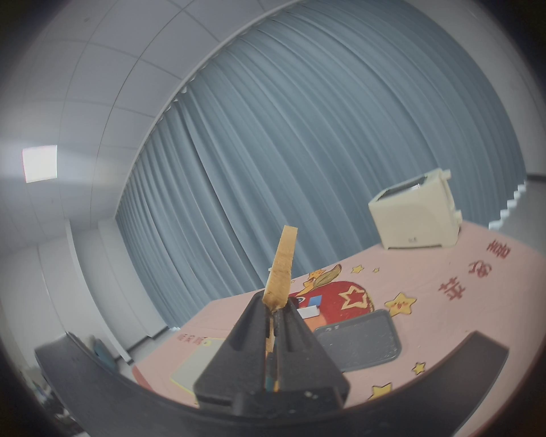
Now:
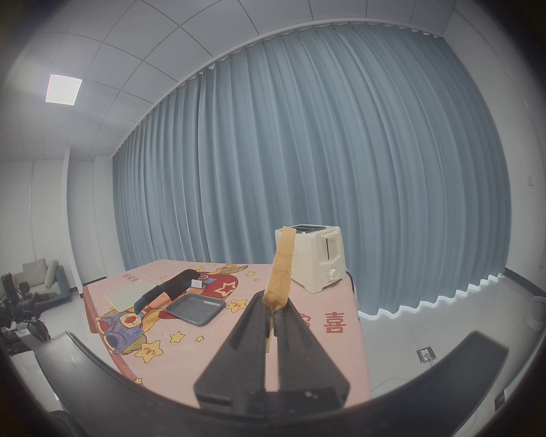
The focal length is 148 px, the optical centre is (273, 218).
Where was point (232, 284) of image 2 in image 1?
[354, 290]
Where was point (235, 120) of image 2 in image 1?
[235, 127]
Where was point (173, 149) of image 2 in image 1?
[176, 183]
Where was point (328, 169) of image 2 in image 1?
[353, 139]
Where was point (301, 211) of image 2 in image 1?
[344, 191]
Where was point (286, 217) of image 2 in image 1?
[331, 203]
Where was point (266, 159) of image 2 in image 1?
[287, 152]
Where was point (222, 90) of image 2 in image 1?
[207, 105]
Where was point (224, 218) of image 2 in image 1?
[263, 231]
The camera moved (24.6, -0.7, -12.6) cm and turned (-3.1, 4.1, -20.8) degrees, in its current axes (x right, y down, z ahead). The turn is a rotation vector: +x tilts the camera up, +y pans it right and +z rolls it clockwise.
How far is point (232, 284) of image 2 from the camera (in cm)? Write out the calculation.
In image 1: (354, 290)
Lens distortion: too large to triangulate
Depth ≈ 47.3 cm
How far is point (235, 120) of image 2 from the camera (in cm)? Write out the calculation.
In image 1: (235, 127)
Lens distortion: too large to triangulate
Depth ≈ 112.5 cm
